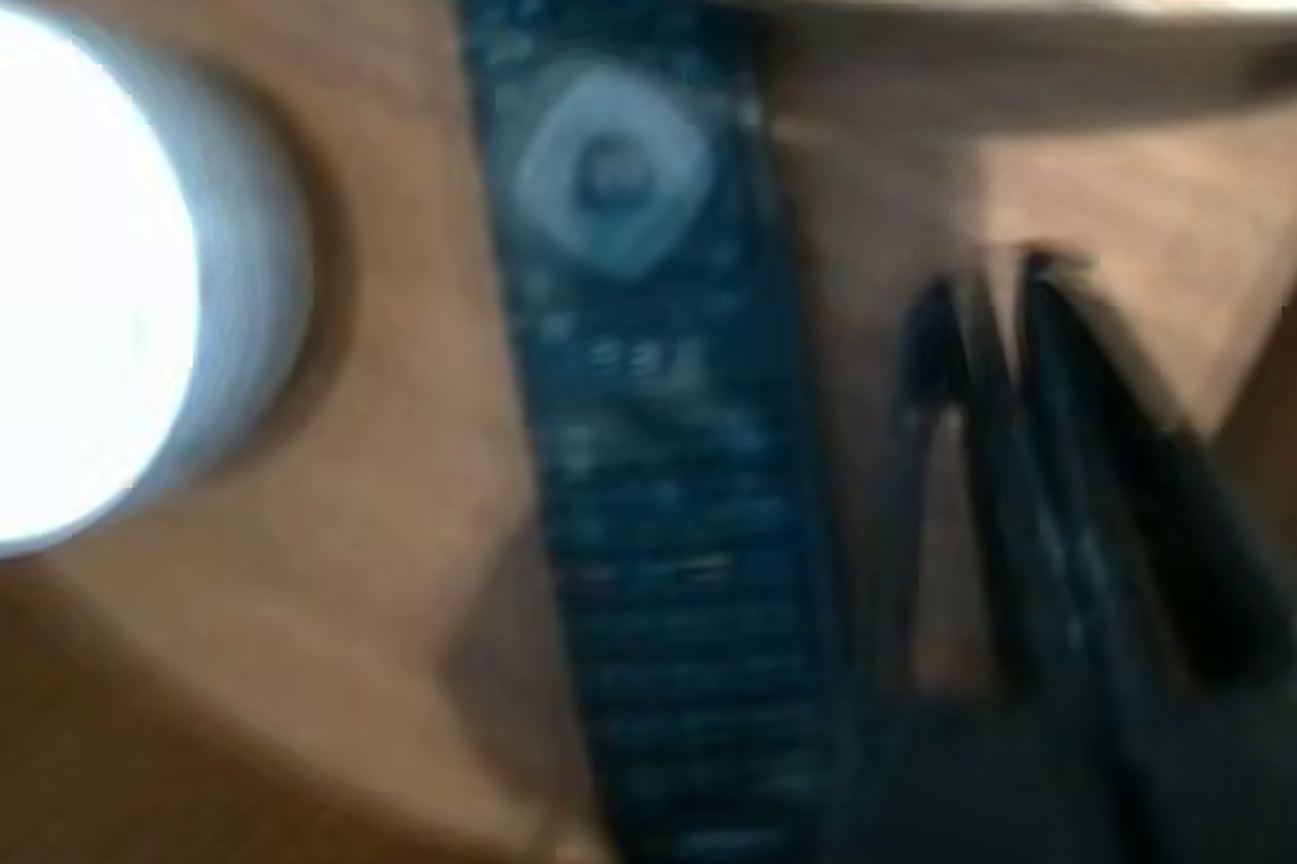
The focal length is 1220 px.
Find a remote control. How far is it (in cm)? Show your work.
Position in the image: (641, 424)
Opposite edges: (530, 431), (808, 385)
Apparent span = sqrt((808 - 530)**2 + (431 - 385)**2) = 282 px
Actual span ~ 4.4 cm
Distance from the camera = focal length * actual span / apparent span = 1220 * 4.4 / 282 = 19.0 cm
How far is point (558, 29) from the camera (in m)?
0.183
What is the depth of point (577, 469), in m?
0.188
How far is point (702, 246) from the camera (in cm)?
18.4
